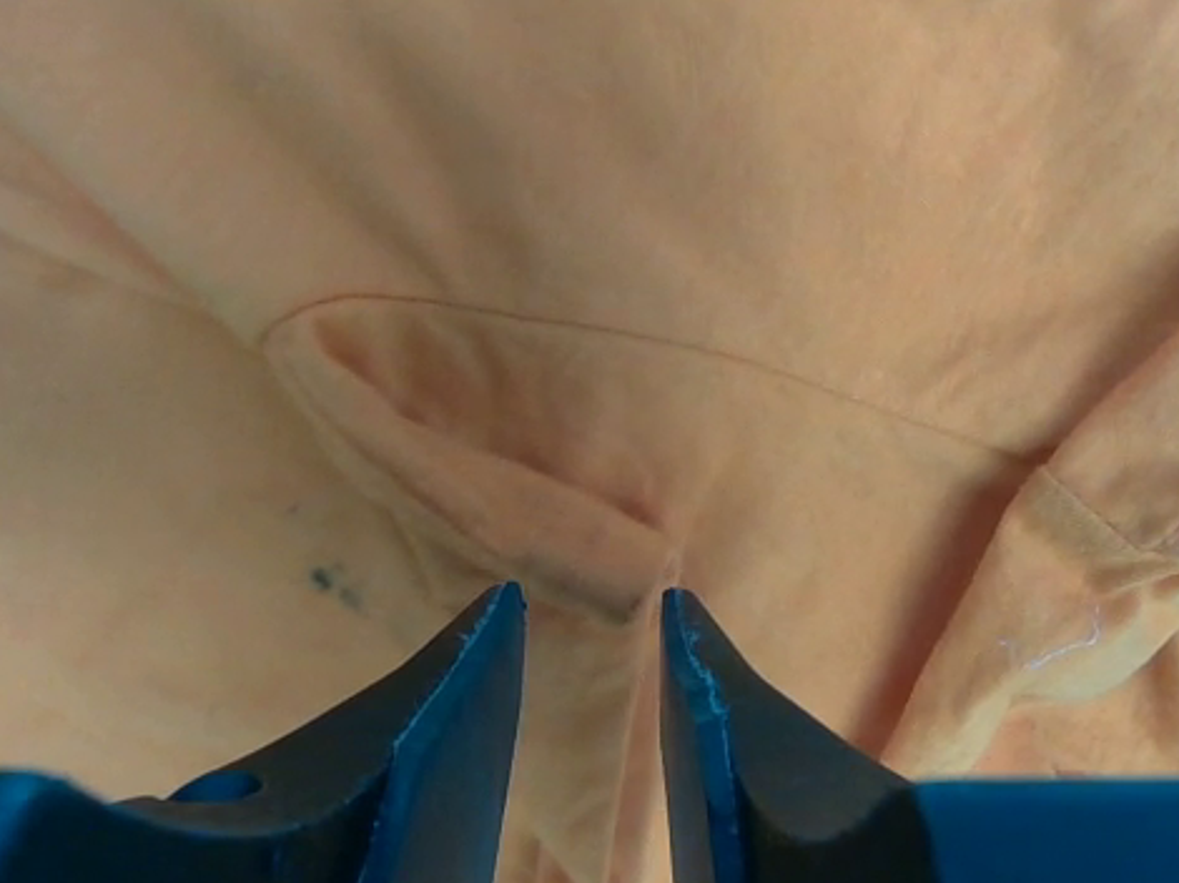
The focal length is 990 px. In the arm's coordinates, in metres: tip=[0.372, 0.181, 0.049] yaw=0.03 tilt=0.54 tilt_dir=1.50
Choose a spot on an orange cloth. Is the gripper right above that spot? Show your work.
Orange cloth: at (916, 274)
Going straight down, the gripper lands at: (587, 583)
Gap right in the picture: about 0.056 m
Gap up in the picture: about 0.046 m
Picture right, in the arm's axes = (cos(yaw), sin(yaw)) = (cos(0.03), sin(0.03)) = (1.000, 0.030)
Picture up, in the arm's axes = (-sin(yaw), cos(yaw)) = (-0.030, 1.000)
Move = gap right * picture right + gap up * picture up = 0.056 * (1.000, 0.030) + 0.046 * (-0.030, 1.000) = (0.055, 0.048) m
New position = tip + move = (0.372, 0.181) + (0.055, 0.048) = (0.427, 0.229) m
Distance to move = sqrt(0.055^2 + 0.048^2) = 0.073 m
Lined up (within 0.02 m)? 0.073 >= 0.02, so no
